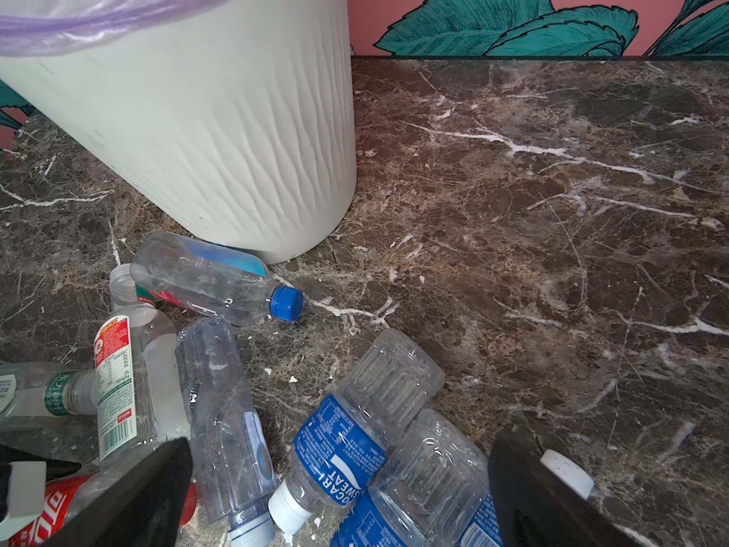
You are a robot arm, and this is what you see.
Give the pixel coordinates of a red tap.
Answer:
No red tap in this image
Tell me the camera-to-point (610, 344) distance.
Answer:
0.290 m
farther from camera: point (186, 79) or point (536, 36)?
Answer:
Point (536, 36)
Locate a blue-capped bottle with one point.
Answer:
(206, 284)
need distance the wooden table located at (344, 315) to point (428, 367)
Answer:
Not found
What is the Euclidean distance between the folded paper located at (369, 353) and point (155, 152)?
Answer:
Folded paper not visible
